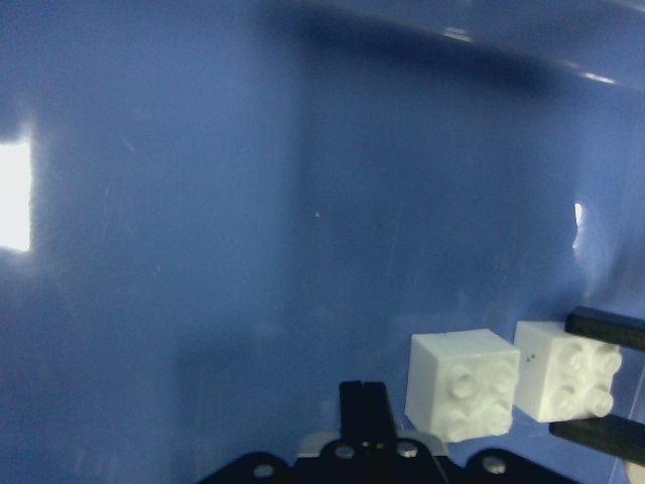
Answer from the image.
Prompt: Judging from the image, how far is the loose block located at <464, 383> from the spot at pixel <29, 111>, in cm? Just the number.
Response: 14.9

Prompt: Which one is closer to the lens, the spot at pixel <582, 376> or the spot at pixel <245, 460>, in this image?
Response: spot at pixel <245, 460>

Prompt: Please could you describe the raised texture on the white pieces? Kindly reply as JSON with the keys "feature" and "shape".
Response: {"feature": "studs", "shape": "round"}

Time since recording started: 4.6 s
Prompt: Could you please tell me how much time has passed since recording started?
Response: 4.6 s

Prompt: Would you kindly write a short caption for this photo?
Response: White toy bricks on a blue surface

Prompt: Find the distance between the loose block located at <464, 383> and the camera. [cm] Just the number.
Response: 15.4

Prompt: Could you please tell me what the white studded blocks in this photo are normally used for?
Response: Building toy structures

